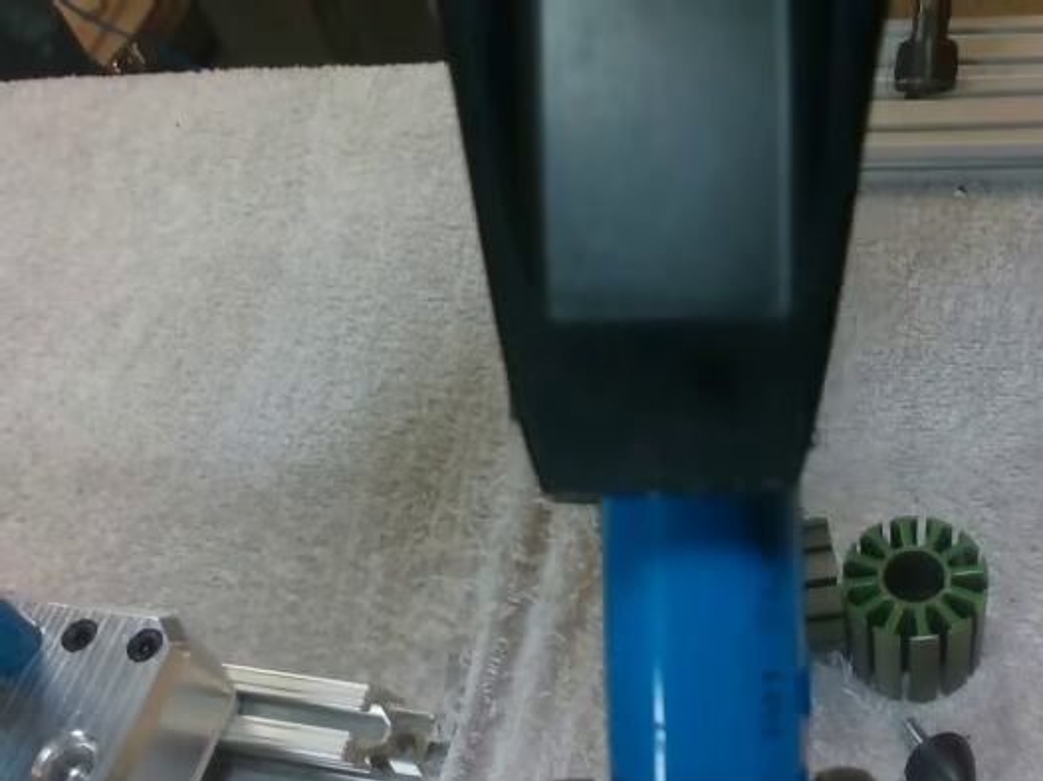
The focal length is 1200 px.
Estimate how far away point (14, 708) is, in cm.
33.5
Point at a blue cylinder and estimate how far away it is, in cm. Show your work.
Position in the image: (702, 714)
Edge pixels: (609, 725), (803, 721)
Span in the image = √((803 - 609)² + (725 - 721)²) = 194 px
Real span ≈ 1.8 cm
Distance from the camera = focal length × real span / span in the image = 1200 × 1.8 / 194 = 11.1 cm
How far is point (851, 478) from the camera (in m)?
0.40
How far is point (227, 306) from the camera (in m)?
0.50
